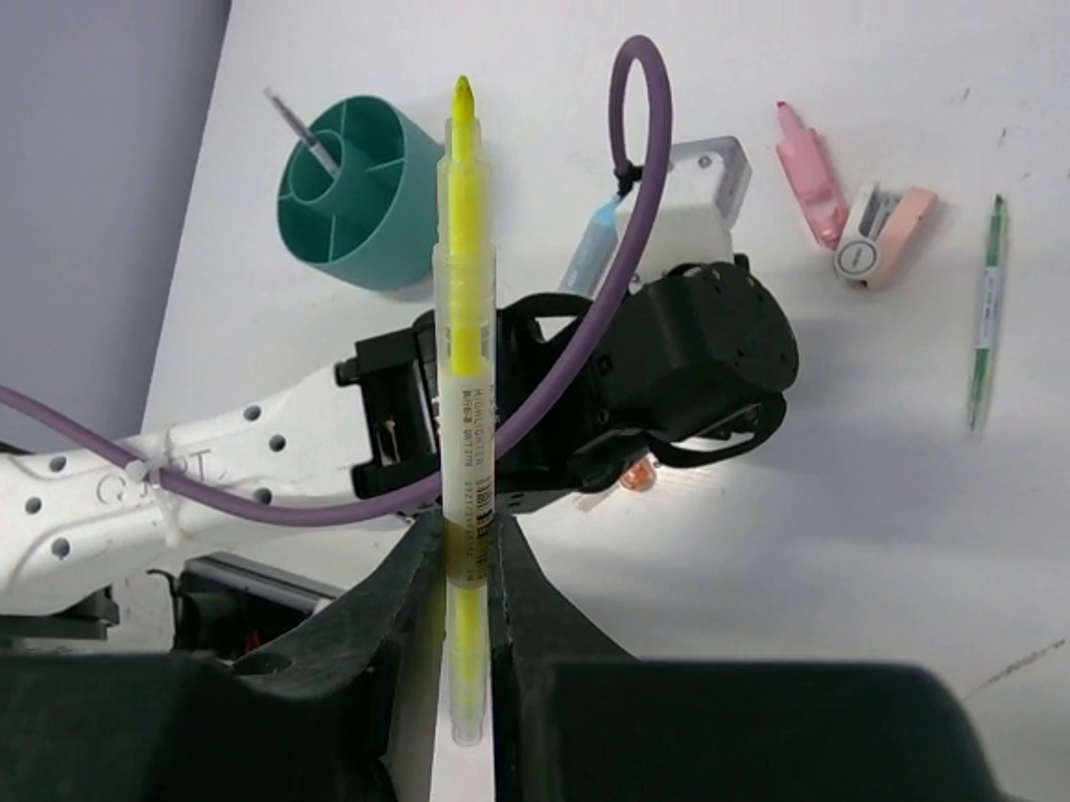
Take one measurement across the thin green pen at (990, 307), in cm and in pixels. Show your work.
True size ~ 13.8 cm
Opposite edges: (974, 435), (1004, 201)
Size in pixels = sqrt((1004 - 974)**2 + (435 - 201)**2) = 236 px
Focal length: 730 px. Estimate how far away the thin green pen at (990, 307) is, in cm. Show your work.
Depth = focal length * true size / size in pixels = 730 * 13.8 / 236 = 42.7 cm
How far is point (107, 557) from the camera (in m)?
0.289
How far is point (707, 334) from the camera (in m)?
0.257
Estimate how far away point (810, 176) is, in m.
0.469
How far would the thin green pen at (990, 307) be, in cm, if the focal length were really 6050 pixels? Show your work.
Depth = focal length * true size / size in pixels = 6050 * 13.8 / 236 = 353.8 cm
